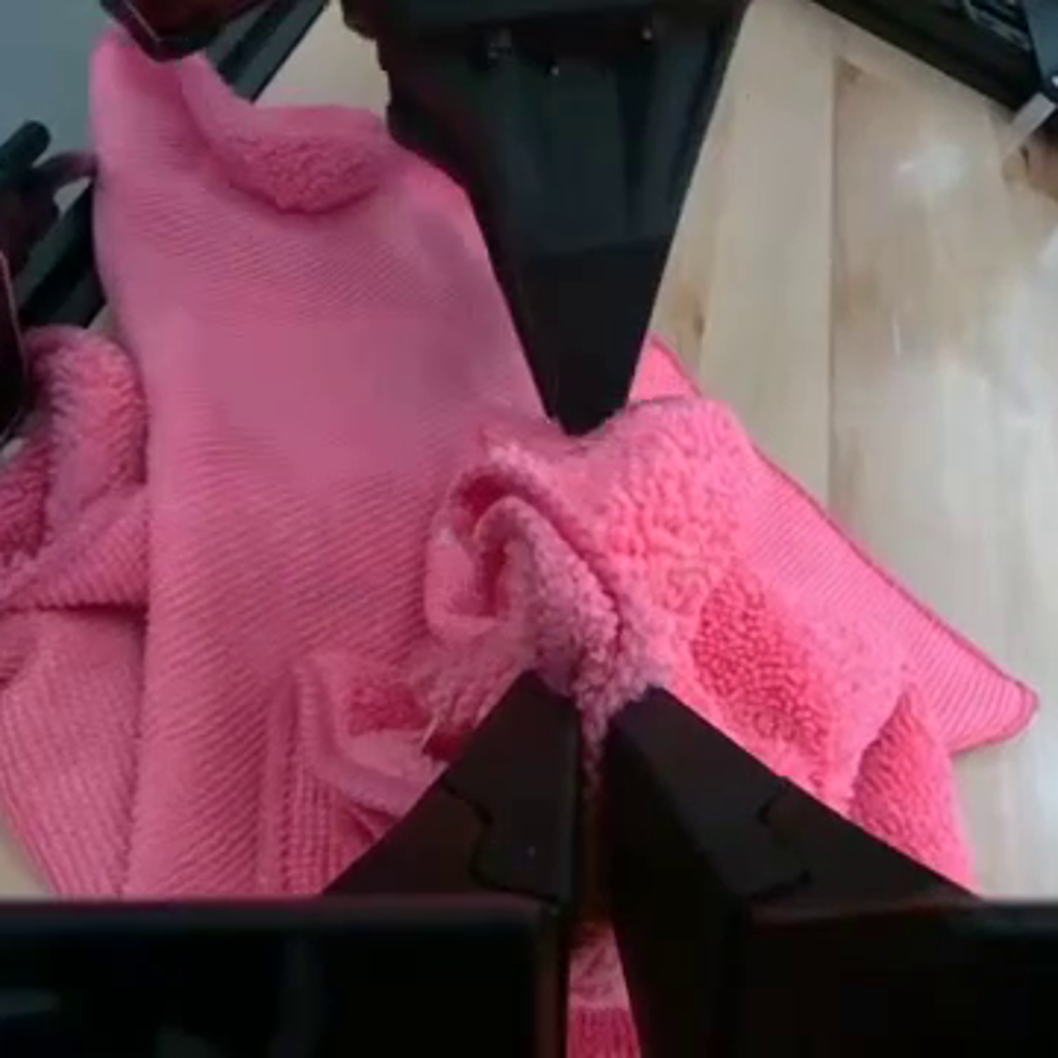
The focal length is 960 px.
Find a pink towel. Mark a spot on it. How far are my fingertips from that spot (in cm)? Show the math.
Where the fingertips would meet: at (595, 697), depth: about 10.9 cm
Pink towel: at (292, 533), depth: about 18.4 cm
Forward = object depth - fingertip depth = 18.4 - 10.9 = 7.5 cm
Right of the fingertips: about -5.1 cm
Down from the fingertips: about -1.9 cm
Total distance = sqrt(forward^2 + right^2 + down^2) = sqrt(7.5^2 + (-5.1)^2 + (-1.9)^2) = 9.3 cm
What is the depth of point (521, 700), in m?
0.093
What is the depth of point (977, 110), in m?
0.466
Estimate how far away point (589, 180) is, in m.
0.163
